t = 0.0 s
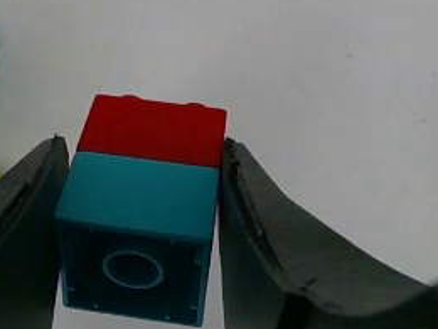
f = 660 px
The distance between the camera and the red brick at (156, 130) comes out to 144 mm.
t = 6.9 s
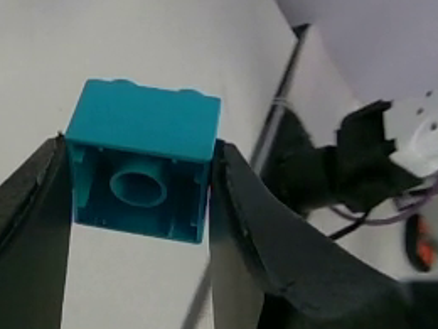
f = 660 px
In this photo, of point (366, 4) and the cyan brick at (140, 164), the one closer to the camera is the cyan brick at (140, 164).
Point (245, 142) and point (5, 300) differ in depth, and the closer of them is point (5, 300).
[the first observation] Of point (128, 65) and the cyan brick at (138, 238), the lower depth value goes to the cyan brick at (138, 238).
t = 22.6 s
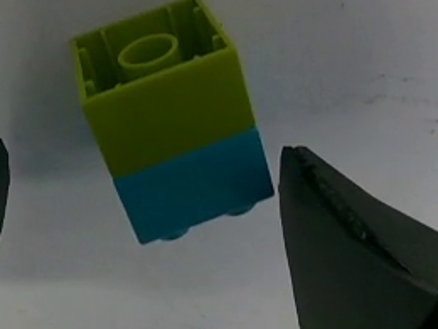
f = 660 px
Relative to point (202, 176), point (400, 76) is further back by 37 mm.
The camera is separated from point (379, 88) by 176 mm.
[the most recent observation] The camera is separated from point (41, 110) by 154 mm.
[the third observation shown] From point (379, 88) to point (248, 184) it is 55 mm.
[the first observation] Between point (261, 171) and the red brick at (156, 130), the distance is 30 mm.
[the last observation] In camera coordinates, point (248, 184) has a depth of 142 mm.
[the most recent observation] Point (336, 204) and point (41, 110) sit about 79 mm from each other.
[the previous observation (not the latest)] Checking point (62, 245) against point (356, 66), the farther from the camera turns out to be point (356, 66).
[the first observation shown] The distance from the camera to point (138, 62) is 402 mm.
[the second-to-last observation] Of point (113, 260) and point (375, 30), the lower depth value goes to point (113, 260).
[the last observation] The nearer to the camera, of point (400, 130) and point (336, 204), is point (336, 204).
